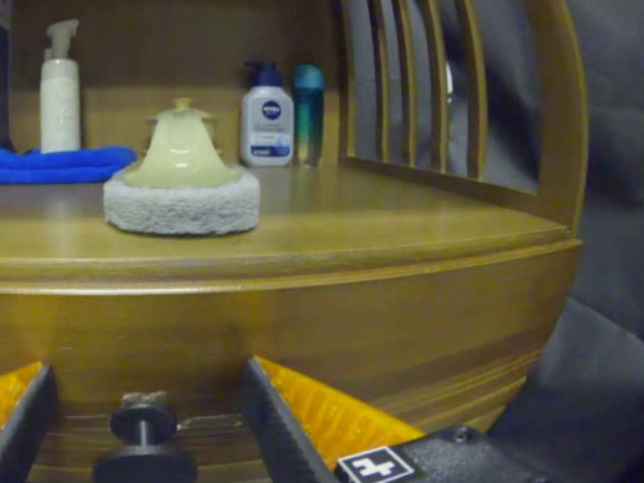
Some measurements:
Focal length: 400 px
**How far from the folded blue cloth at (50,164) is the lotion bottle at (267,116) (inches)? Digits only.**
9.6

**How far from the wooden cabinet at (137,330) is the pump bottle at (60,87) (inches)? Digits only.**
13.8

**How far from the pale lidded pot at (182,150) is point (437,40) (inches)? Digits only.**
11.0

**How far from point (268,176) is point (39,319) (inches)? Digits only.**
11.1

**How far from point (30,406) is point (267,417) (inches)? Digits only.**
2.9

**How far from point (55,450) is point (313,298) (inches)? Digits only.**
5.3

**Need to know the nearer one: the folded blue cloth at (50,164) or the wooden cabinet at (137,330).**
wooden cabinet

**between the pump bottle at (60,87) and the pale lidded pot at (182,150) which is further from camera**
pump bottle

